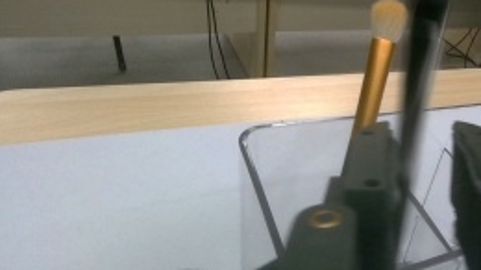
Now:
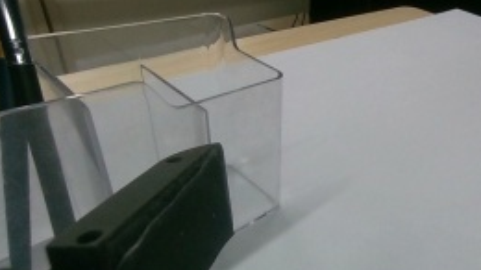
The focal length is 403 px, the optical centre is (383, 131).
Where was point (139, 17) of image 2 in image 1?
[336, 6]
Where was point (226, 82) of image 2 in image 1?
out of view
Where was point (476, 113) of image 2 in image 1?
out of view
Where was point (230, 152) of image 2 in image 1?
out of view
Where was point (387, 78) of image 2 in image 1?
out of view
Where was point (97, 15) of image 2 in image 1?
out of view
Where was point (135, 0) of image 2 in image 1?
out of view
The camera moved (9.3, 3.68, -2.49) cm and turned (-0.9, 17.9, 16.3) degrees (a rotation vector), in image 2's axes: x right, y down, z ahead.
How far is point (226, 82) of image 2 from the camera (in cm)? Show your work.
Match in image 1: out of view, so can't triangulate
Depth ≈ 22.3 cm
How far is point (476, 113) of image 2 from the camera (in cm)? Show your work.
Match in image 1: out of view, so can't triangulate
Depth ≈ 38.3 cm
